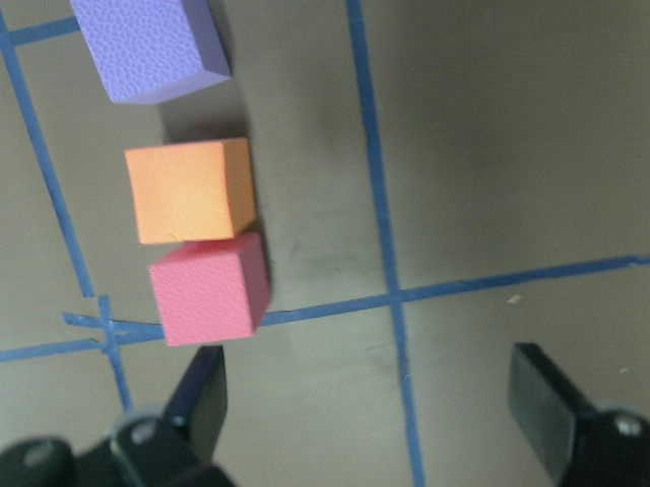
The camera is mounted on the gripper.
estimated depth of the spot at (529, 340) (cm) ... 37.1
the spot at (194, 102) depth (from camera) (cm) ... 33.2
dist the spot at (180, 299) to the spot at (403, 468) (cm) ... 25.0
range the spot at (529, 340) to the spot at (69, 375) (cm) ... 38.1
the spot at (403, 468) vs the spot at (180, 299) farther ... spot at (403, 468)
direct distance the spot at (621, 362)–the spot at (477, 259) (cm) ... 14.6
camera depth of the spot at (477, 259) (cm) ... 35.3
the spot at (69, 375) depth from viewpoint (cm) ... 40.3
